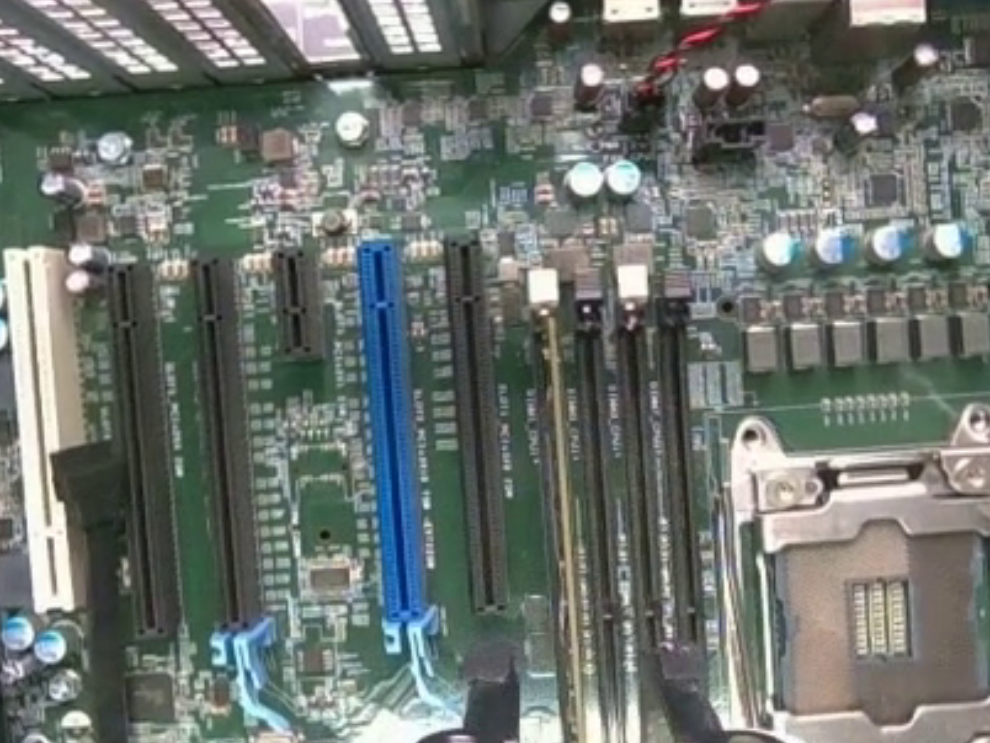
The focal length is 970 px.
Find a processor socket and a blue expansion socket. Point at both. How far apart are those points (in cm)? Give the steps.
Processor socket: at (882, 611), depth ≈ 24.0 cm
Blue expansion socket: at (387, 436), depth ≈ 23.3 cm
Offset across the image ≈ 12.9 cm
Depth offset = 24.0 - 23.3 = 0.7 cm
Total distance = √(offset across the image² + depth offset²) = √(12.9² + 0.7²) = 12.9 cm
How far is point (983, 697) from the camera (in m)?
0.239
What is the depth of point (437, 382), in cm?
24.0
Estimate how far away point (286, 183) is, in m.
0.239
